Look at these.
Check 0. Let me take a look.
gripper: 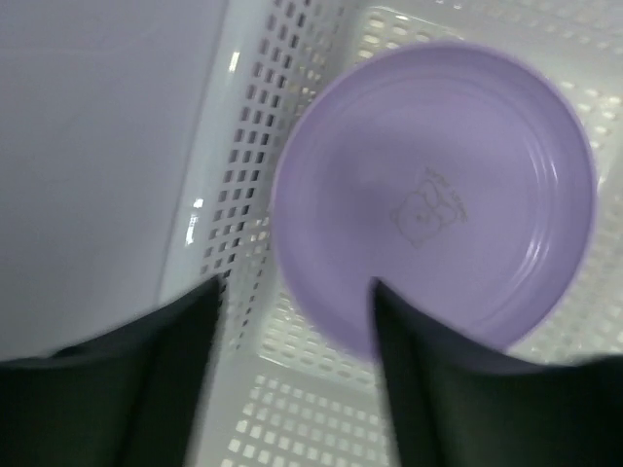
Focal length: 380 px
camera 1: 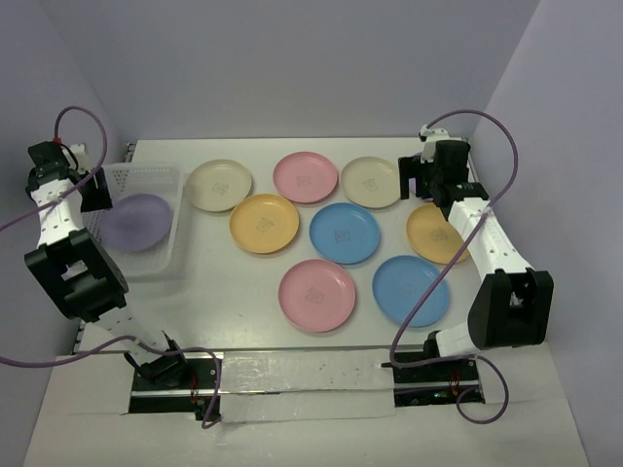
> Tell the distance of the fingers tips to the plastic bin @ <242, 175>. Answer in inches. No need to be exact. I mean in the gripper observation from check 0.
3 inches.
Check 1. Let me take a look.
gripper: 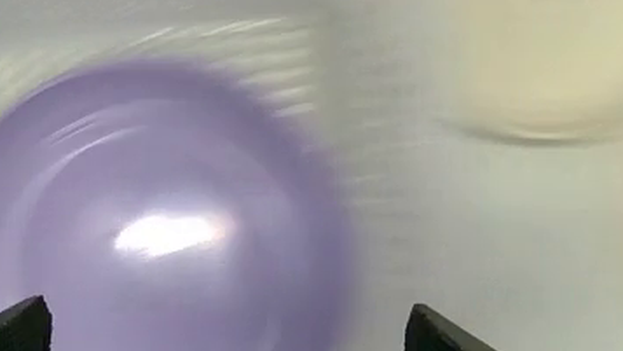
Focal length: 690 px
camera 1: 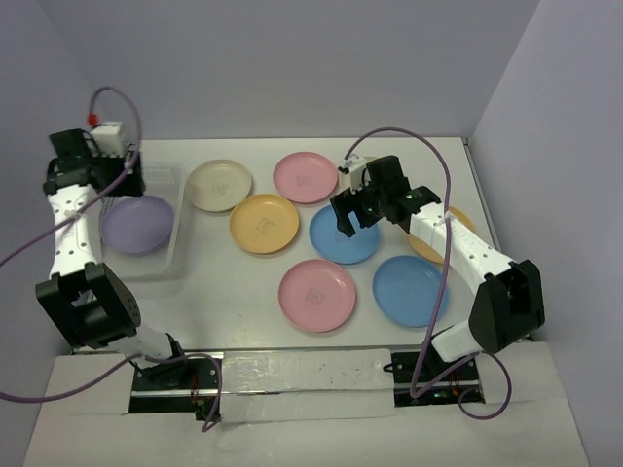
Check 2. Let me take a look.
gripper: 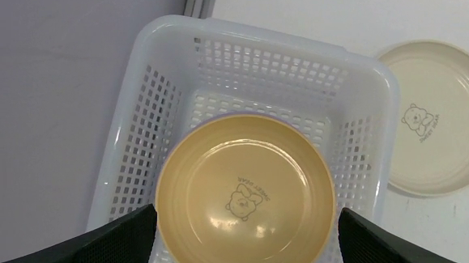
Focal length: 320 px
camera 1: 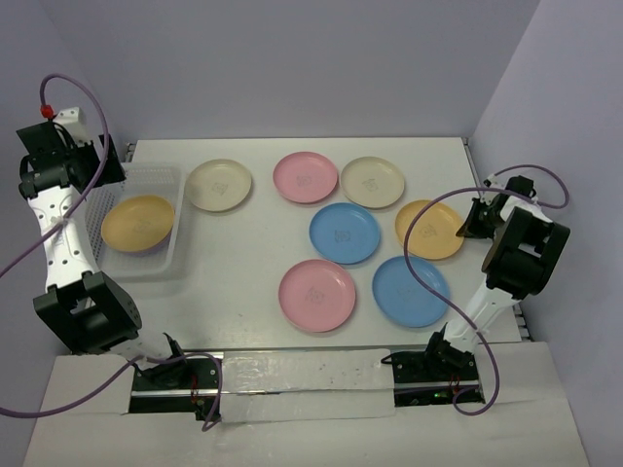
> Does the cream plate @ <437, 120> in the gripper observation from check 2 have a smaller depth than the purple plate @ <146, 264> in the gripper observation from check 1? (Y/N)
N.
